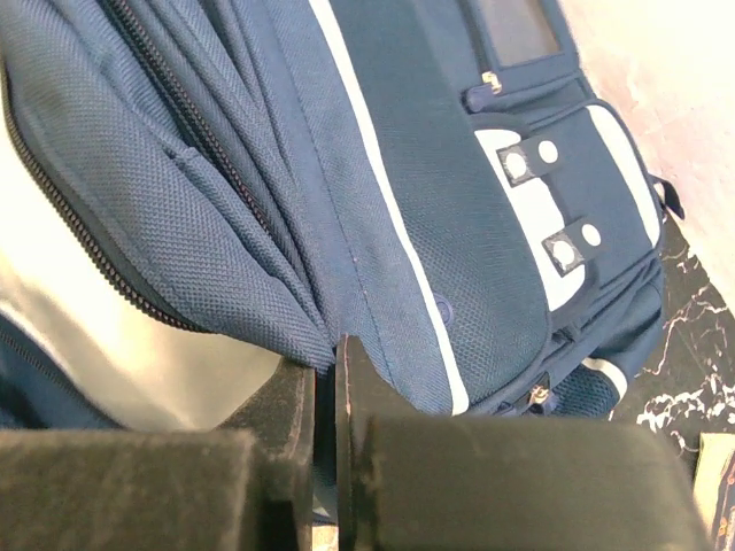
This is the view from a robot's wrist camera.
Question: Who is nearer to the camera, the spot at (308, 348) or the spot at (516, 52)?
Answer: The spot at (308, 348).

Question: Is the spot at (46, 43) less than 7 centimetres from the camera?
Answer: No.

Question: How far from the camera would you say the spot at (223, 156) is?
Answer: 11.7 centimetres.

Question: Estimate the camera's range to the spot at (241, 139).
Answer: 11.8 centimetres.

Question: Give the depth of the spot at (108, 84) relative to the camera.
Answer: 10.3 centimetres.

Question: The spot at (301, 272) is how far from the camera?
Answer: 12.4 centimetres.

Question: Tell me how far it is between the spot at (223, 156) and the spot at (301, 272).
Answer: 3.4 centimetres.

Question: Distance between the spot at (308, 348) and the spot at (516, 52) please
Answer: 33.0 centimetres.

